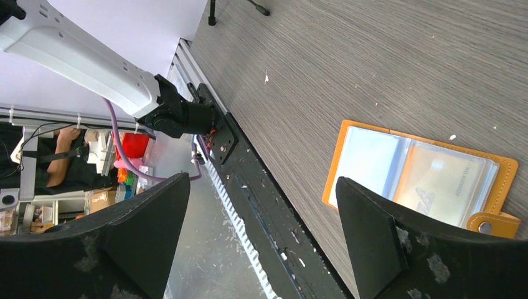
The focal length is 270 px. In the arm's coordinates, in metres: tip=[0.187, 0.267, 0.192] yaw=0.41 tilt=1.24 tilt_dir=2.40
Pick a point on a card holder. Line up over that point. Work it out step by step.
Card holder: at (447, 180)
Where the gripper would land: (397, 186)
Error right in the image ≈ 0.043 m
Error up in the image ≈ 0.004 m
Image right, in the arm's axes = (cos(yaw), sin(yaw)) = (cos(0.41), sin(0.41)) = (0.917, 0.399)
Image up, in the arm's axes = (-sin(yaw), cos(yaw)) = (-0.399, 0.917)
Move = error right × image right + error up × image up = 0.043 × (0.917, 0.399) + 0.004 × (-0.399, 0.917) = (0.038, 0.021) m
Target = tip + move = (0.187, 0.267) + (0.038, 0.021) = (0.225, 0.288) m
Length of the move = √(0.038² + 0.021²) = 0.043 m
Already lined up (within 0.02 m)? 0.043 ≥ 0.02, so no
